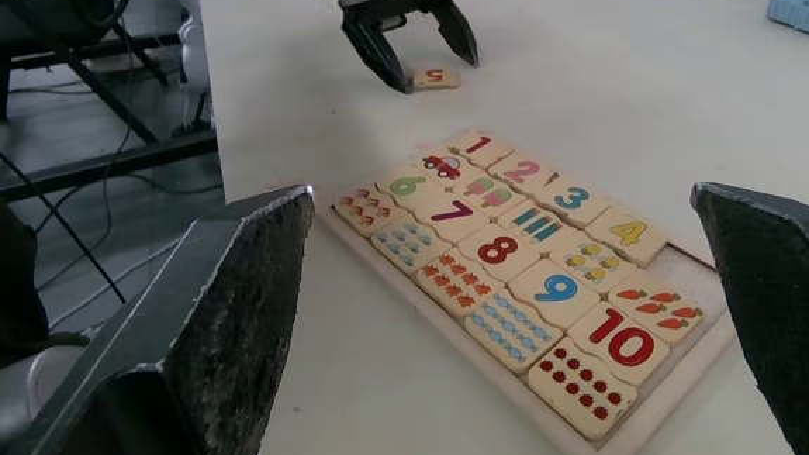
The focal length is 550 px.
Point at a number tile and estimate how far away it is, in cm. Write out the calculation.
Position in the image: (636, 240)
Opposite edges: (598, 217), (658, 253)
Apparent span = √((658 - 598)² + (253 - 217)²) = 70 px
Real span ≈ 3.5 cm
Depth = focal length · real span / apparent span = 550 · 3.5 / 70 = 27.5 cm
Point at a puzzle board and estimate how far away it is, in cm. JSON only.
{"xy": [567, 297], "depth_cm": 24.9}
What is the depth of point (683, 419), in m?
0.20
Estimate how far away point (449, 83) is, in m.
0.42
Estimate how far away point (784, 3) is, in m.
0.49
